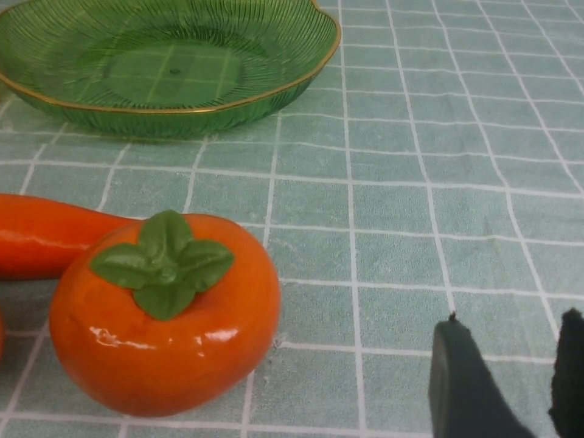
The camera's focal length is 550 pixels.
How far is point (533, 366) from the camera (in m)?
0.254
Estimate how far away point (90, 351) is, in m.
0.192
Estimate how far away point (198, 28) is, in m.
0.479
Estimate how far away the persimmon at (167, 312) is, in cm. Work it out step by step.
Actual span ≈ 8.8 cm
Opposite edges: (63, 367), (270, 259)
Span in pixels = √((270 − 63)² + (367 − 259)²) = 233 px
Depth = focal length × actual span / span in pixels = 550 × 8.8 / 233 = 20.8 cm
